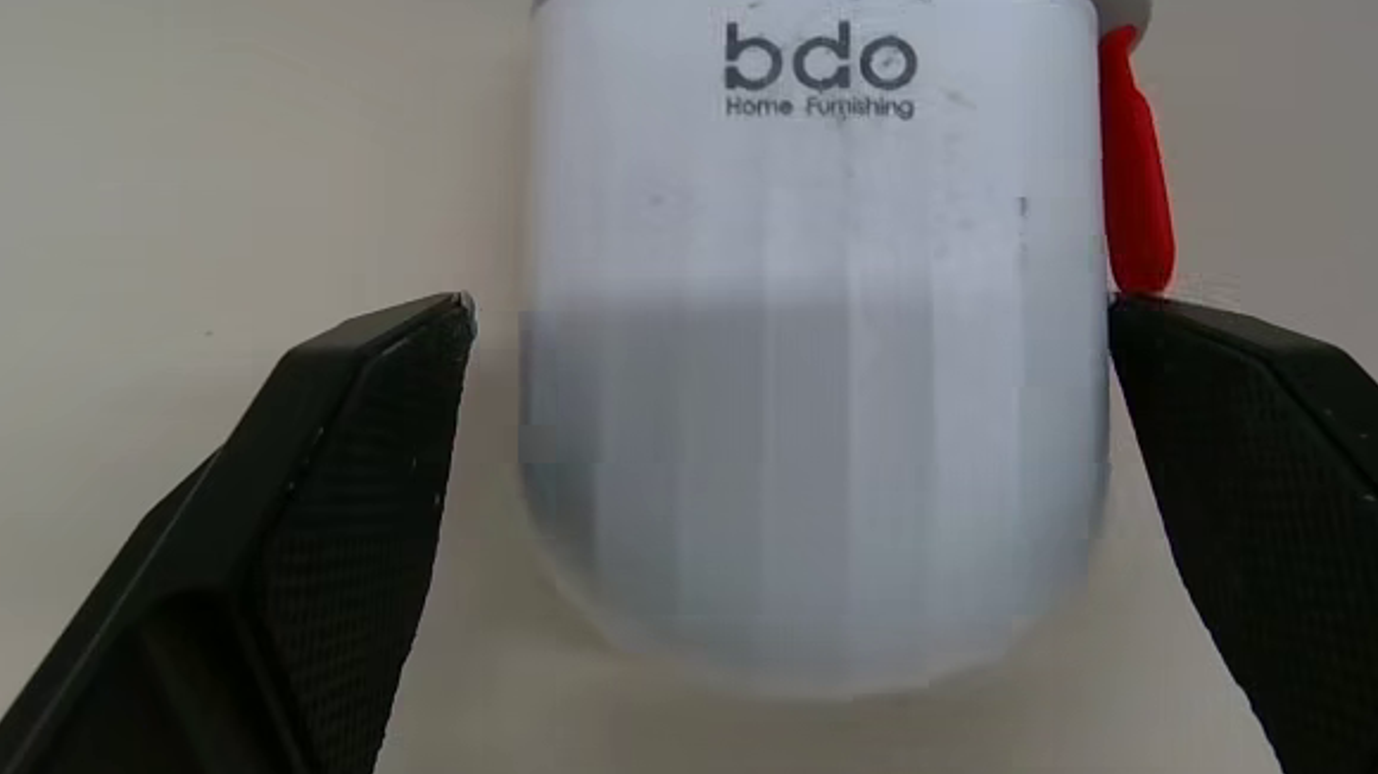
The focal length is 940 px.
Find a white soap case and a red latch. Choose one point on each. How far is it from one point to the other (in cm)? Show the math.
White soap case: at (818, 369), depth ~ 8.7 cm
Red latch: at (1134, 193), depth ~ 10.5 cm
Difference across the image ~ 4.2 cm
Depth difference = 10.5 - 8.7 = 1.8 cm
Straight-line distance = sqrt(difference across the image**2 + depth difference**2) = sqrt(4.2**2 + 1.8**2) = 4.6 cm
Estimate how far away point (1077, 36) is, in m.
0.10
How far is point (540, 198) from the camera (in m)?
0.10
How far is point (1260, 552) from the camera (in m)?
0.07
